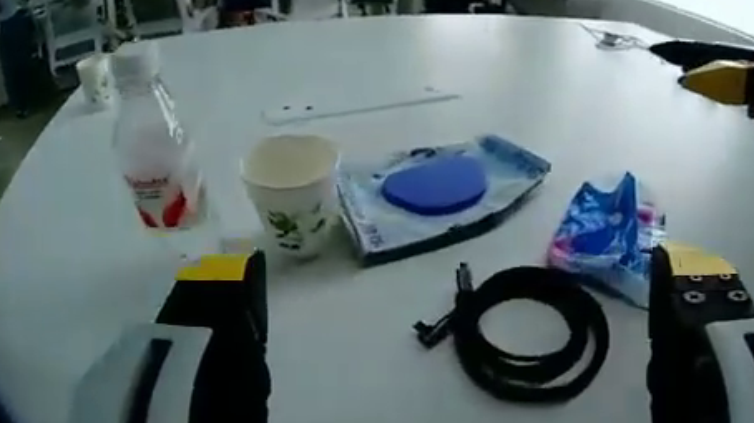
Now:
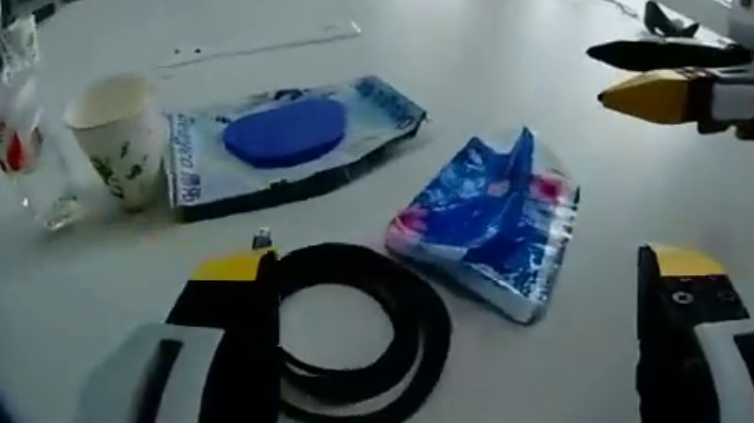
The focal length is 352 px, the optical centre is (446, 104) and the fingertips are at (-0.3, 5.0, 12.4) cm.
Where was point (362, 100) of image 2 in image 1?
[489, 155]
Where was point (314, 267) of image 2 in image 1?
[508, 286]
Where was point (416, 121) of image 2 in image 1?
[543, 172]
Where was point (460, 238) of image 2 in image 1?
[604, 256]
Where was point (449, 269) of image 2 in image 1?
[602, 278]
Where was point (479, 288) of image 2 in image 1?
[624, 289]
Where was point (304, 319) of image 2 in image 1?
[507, 324]
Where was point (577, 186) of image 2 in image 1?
[662, 213]
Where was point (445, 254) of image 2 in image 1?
[597, 269]
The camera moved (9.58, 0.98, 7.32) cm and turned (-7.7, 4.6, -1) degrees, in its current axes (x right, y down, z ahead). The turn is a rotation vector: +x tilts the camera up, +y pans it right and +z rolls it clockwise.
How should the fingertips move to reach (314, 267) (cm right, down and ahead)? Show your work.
Same point in image 1: (508, 286)
Lens distortion: too large to triangulate
Estimated depth ≈ 17.4 cm
Right of the camera ≈ -7.5 cm
Down from the camera ≈ 9.3 cm
From the fingertips = (right, down, depth) - fingertips = (-7.5, 9.3, 17.4) - (-0.3, 5.0, 12.4) = (-7.2, 4.3, 5.0) cm
Would the fingertips close on that exact spot? no
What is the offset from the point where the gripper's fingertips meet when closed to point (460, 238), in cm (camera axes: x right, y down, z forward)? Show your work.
Same point in image 1: (604, 256)
Lens distortion: too large to triangulate
Estimated depth ≈ 19.0 cm
Right of the camera ≈ 0.8 cm
Down from the camera ≈ 7.6 cm
From the fingertips = (right, down, depth) - fingertips = (0.8, 7.6, 19.0) - (-0.3, 5.0, 12.4) = (1.1, 2.6, 6.6) cm
Would the fingertips close on that exact spot? no
